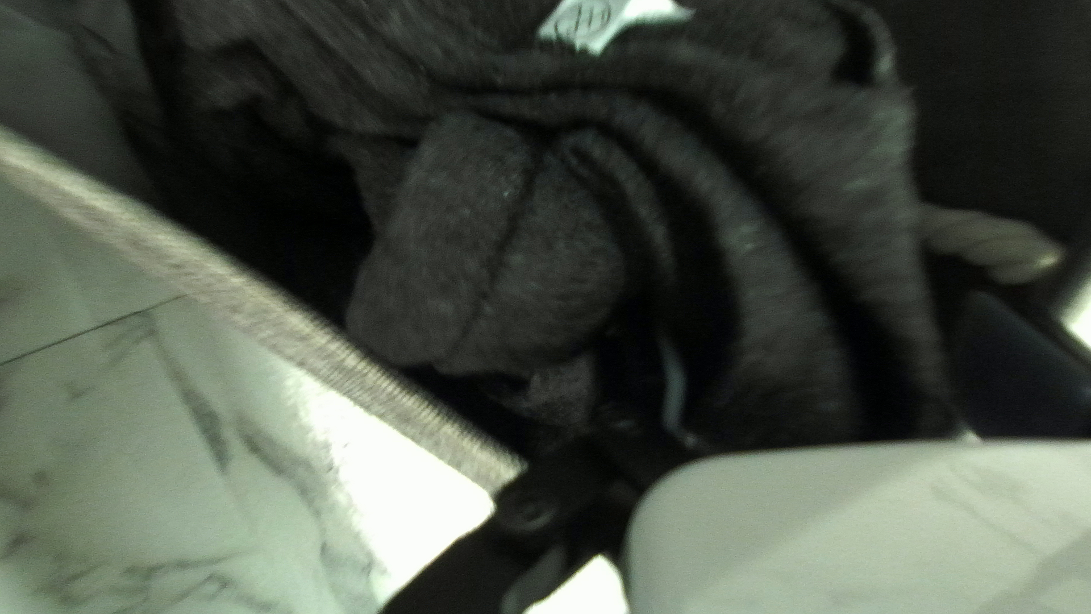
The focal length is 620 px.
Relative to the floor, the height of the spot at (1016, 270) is 90 mm.
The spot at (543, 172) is 129 mm above the floor.
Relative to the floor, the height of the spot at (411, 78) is 103 mm.
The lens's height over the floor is 267 mm.
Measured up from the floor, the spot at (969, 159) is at 70 mm.
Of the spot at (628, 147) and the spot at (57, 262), the spot at (628, 147) is higher.
